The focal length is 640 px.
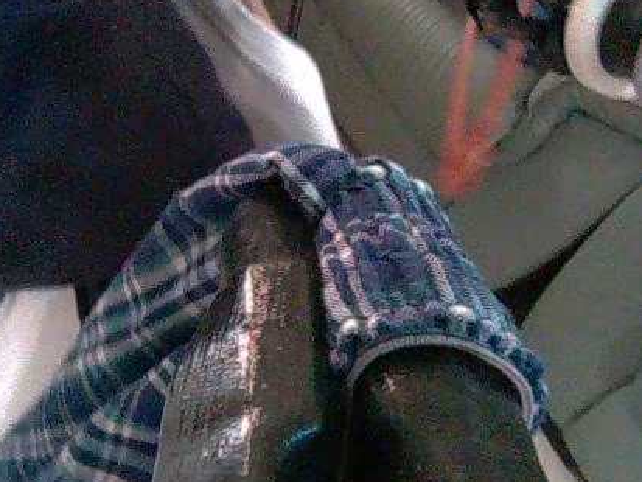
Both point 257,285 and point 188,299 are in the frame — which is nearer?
point 257,285

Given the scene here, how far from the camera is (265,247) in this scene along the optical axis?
0.246ft

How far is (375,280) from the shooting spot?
6.6cm

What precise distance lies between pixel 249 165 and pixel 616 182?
999 mm

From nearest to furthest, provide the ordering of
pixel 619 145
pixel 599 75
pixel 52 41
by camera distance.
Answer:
1. pixel 52 41
2. pixel 599 75
3. pixel 619 145

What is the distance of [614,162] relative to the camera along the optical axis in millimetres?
975

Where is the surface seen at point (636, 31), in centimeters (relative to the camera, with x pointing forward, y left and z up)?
(26.7, -13.0, 8.7)

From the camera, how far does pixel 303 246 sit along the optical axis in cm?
7.7

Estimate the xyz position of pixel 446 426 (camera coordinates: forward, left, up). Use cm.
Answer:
(5.8, -1.1, -1.6)

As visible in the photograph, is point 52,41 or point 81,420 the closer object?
point 81,420

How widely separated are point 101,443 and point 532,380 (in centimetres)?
7.4

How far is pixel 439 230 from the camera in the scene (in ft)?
0.24

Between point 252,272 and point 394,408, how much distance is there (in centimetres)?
2.2

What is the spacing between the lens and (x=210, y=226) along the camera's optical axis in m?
0.10

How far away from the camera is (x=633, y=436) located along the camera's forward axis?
99.1cm

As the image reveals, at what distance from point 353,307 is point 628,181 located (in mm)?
1017

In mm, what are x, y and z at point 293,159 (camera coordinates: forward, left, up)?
(85, 4, 11)

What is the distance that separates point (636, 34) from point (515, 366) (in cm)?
25.1

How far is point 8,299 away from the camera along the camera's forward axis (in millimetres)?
343

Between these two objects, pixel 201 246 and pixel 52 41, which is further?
pixel 52 41

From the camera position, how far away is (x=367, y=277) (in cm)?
6.7

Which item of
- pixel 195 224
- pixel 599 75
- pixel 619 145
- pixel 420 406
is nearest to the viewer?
pixel 420 406
